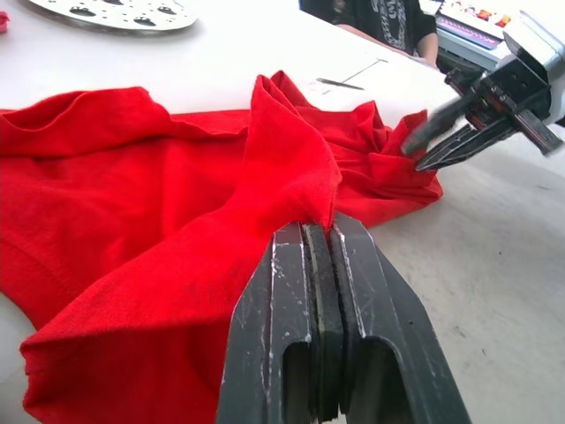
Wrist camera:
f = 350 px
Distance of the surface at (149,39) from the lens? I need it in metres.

That's 0.389 m.

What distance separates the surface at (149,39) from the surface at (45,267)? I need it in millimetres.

My estimate is 325 mm.

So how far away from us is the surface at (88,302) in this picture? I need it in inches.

3.9 in from the camera.

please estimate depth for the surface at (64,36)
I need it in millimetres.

About 340 mm.

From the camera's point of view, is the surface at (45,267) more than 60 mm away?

yep

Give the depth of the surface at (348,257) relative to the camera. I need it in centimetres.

It's 6.7 cm away.

